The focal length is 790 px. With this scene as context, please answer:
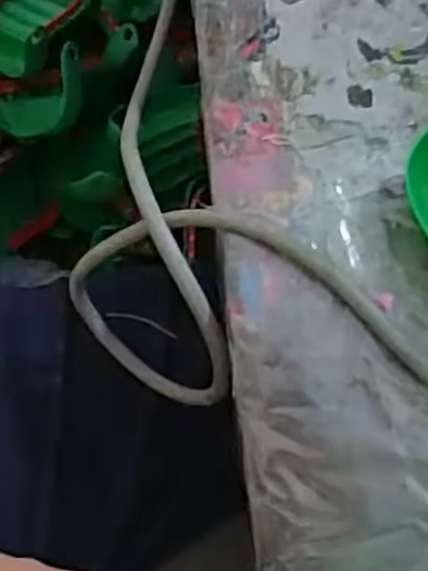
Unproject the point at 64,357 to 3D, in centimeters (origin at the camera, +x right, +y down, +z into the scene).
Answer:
(-7.5, 3.5, 39.8)

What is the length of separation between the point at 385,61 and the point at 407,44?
0.012 meters

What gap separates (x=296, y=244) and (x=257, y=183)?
1.12 inches

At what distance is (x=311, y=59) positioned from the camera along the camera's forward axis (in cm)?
30.7

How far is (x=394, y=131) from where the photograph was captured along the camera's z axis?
302 millimetres

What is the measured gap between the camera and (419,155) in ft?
0.915

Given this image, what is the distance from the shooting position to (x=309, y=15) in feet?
1.028

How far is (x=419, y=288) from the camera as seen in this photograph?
286 millimetres

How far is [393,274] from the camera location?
28.8cm

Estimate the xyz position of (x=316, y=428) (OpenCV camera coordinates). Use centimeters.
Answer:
(3.5, 4.8, 27.6)

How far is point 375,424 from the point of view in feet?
0.901

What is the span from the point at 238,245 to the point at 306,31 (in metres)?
0.093

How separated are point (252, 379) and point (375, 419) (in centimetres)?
4.4

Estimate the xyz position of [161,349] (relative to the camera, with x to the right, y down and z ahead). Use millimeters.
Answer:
(-28, 33, 422)

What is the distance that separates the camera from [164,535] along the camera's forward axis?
38.3 cm

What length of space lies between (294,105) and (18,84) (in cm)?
34.8

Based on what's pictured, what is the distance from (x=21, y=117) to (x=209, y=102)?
311 mm

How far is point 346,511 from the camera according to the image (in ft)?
0.887
